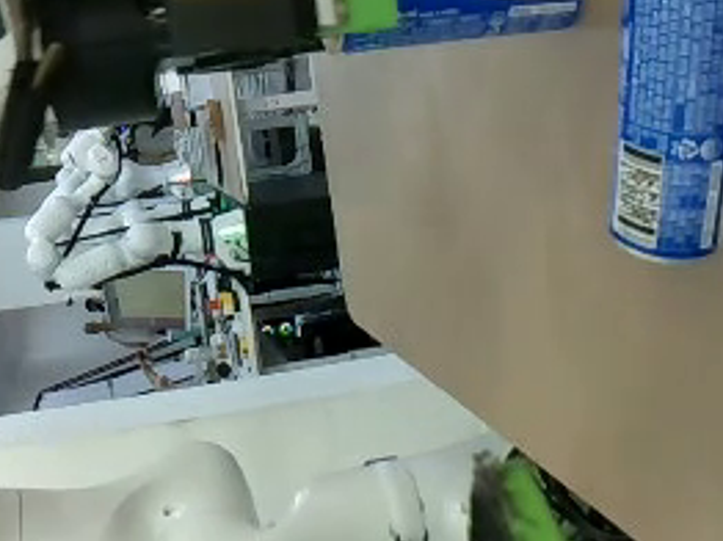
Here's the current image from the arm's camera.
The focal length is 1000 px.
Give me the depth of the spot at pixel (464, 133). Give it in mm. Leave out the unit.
694
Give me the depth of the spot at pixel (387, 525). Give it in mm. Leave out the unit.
939
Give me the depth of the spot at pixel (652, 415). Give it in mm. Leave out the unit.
497
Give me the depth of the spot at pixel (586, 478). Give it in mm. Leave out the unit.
584
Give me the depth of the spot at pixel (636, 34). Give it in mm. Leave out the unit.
362
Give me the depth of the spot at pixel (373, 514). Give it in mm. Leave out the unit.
938
